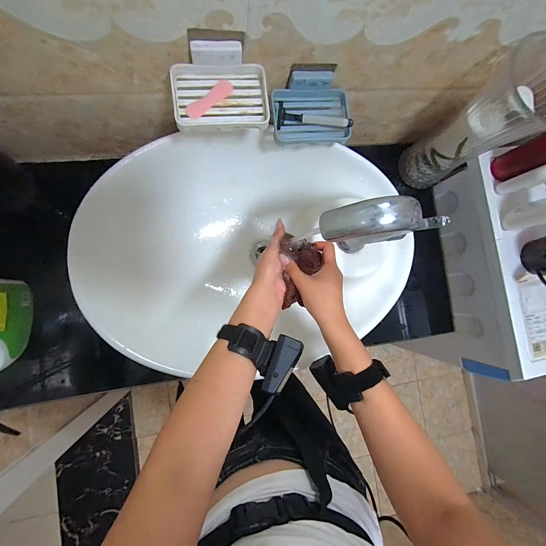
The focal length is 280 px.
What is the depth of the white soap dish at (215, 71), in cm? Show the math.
Edges: (170, 85), (266, 85)
True span: about 12.8 cm
Span in pixels = 266 - 170 = 96 px
Depth = focal length * true span / span in pixels = 280 * 12.8 / 96 = 37.3 cm
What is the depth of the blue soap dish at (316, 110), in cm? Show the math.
Edges: (269, 106), (348, 106)
True span: about 12.5 cm
Span in pixels = 348 - 269 = 79 px
Depth = focal length * true span / span in pixels = 280 * 12.5 / 79 = 44.3 cm
